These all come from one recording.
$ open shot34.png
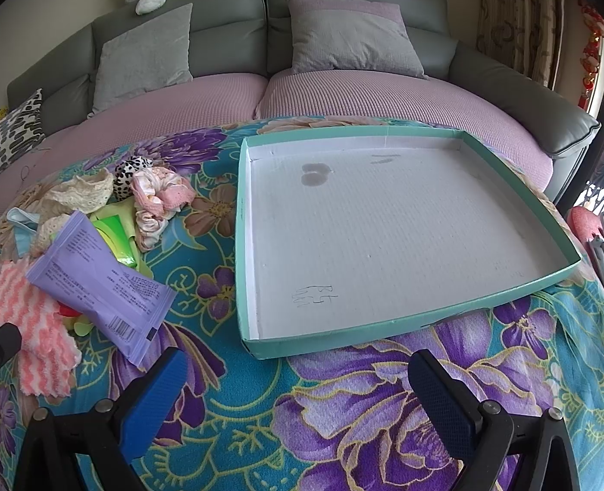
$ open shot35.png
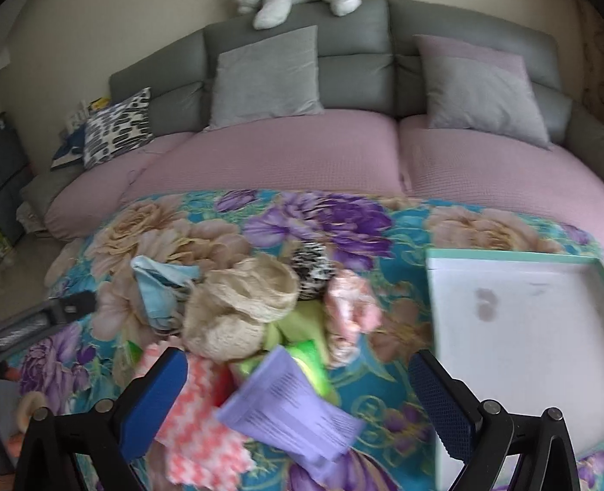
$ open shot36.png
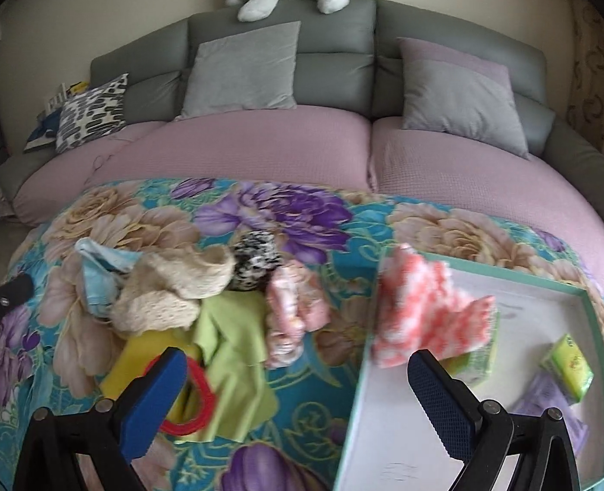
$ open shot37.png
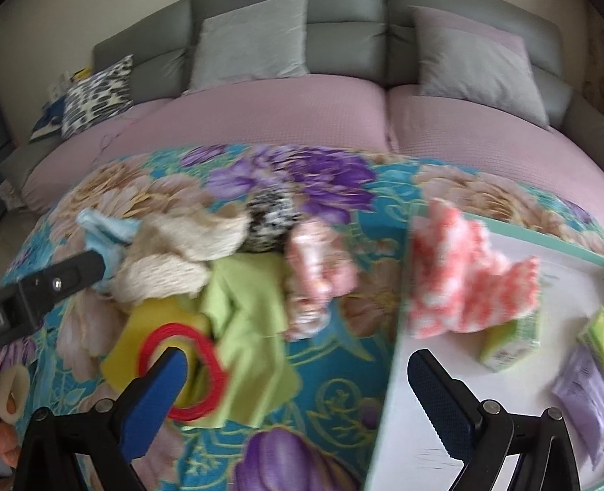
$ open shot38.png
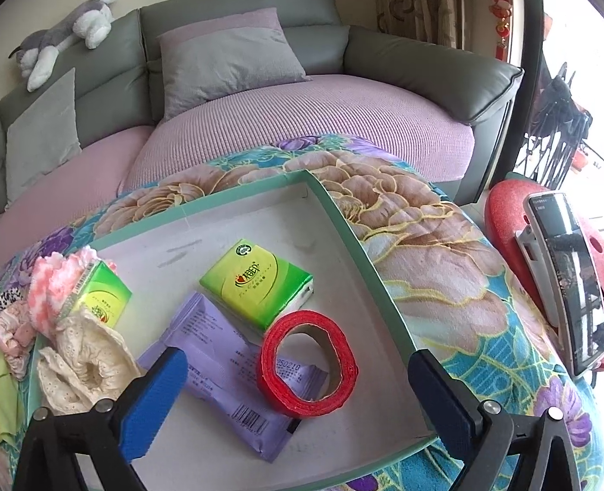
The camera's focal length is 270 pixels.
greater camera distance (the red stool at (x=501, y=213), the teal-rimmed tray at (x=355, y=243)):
red stool
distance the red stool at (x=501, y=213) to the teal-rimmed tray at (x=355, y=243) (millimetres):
218
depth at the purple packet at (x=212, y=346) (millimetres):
137
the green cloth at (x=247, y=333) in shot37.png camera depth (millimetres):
161
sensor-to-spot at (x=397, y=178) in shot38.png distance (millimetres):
273
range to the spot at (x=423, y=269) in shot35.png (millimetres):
278
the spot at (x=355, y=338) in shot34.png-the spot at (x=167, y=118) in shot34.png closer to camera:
spot at (x=355, y=338) in shot34.png
